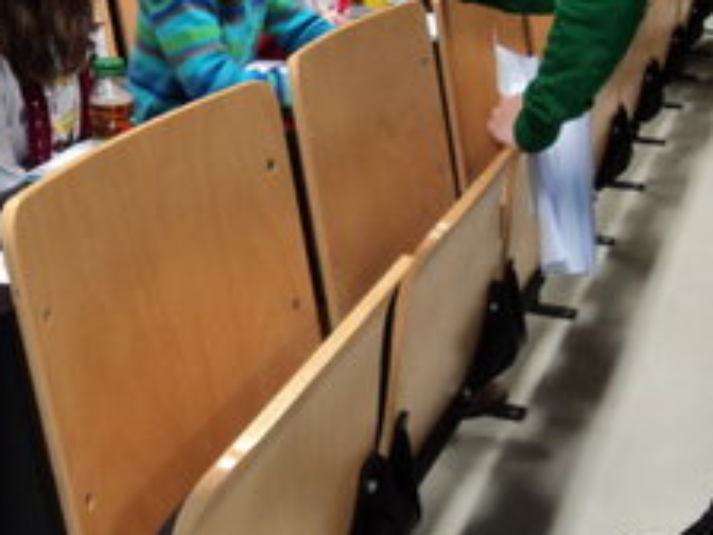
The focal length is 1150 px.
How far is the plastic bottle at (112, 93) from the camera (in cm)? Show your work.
Endpoints: (108, 56), (107, 138)
True span ≈ 12.5 cm
Apparent span = √((108 - 107)² + (138 - 56)²) = 82 px
Depth = focal length × true span / apparent span = 1150 × 12.5 / 82 = 175.3 cm
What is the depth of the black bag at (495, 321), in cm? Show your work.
Endpoints: (509, 262), (480, 390)
True span ≈ 20.4 cm
Apparent span = √((509 - 480)² + (390 - 262)²) = 131 px
Depth = focal length × true span / apparent span = 1150 × 20.4 / 131 = 179.1 cm
